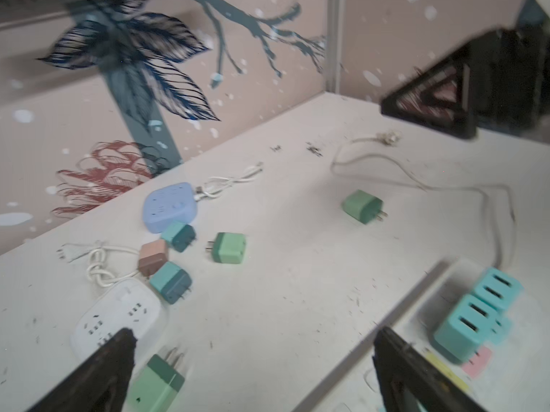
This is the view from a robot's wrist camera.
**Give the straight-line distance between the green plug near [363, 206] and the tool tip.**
34.3 cm

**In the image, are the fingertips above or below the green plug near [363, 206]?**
below

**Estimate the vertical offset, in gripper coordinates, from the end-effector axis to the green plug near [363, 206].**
9.4 cm down

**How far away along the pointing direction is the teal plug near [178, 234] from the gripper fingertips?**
28.1 cm

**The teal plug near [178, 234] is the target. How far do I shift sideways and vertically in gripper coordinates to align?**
12.0 cm left, then 14.4 cm down

